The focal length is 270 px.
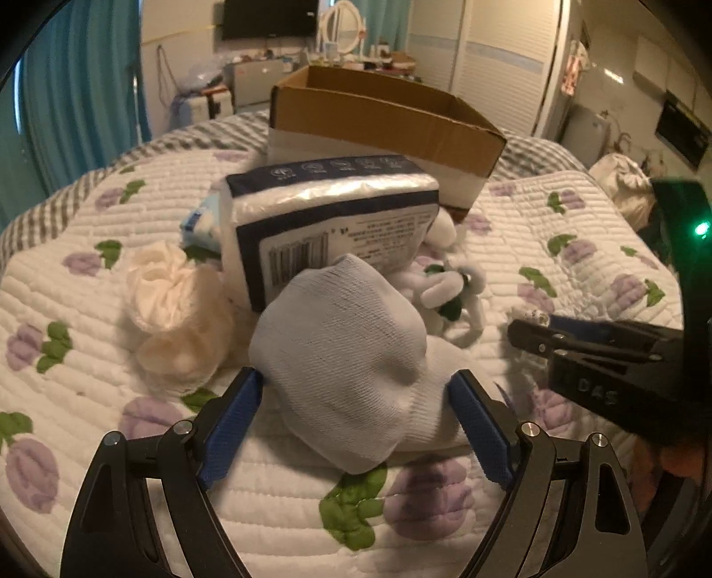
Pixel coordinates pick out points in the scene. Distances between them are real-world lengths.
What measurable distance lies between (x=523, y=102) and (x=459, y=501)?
7.729ft

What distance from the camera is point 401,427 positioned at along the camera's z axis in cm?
9.8

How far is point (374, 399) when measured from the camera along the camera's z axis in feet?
0.312

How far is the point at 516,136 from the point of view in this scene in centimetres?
36.8

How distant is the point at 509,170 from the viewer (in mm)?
360

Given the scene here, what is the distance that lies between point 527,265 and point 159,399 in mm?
331

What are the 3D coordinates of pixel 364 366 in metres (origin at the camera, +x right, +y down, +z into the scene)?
(0.004, 0.024, 0.095)

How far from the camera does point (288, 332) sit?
106 millimetres

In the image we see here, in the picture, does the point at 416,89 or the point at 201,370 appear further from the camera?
the point at 416,89

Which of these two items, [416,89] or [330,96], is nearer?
[330,96]

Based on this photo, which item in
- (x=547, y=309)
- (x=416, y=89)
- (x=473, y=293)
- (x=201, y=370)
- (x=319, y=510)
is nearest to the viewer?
(x=319, y=510)

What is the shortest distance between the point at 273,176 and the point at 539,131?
2.265 m

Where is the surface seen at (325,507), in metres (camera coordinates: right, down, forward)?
(-0.012, 0.094, 0.099)

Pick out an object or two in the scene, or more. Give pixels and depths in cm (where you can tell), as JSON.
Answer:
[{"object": "floral quilt", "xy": [89, 285]}, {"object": "white fluffy headband", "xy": [450, 294], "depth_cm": 13.8}, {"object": "tissue pack", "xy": [329, 218], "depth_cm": 11.6}, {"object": "cream scrunchie", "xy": [174, 303], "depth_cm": 11.6}, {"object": "white balled sock", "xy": [352, 369], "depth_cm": 9.5}, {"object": "open cardboard box", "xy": [383, 120], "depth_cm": 18.8}]

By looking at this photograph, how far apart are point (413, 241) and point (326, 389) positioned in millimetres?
99

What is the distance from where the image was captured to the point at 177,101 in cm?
114.3

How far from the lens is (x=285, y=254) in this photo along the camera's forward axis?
11.5cm

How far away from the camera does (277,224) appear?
0.104 meters
